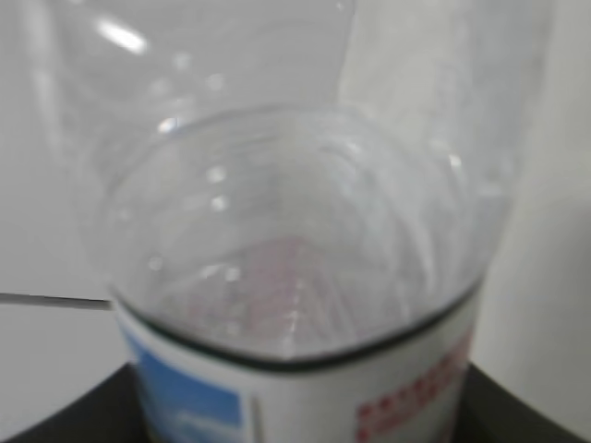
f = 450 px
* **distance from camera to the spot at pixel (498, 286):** 233 mm
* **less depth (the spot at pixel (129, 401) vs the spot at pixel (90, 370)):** the spot at pixel (129, 401)
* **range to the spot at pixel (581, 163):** 184 mm
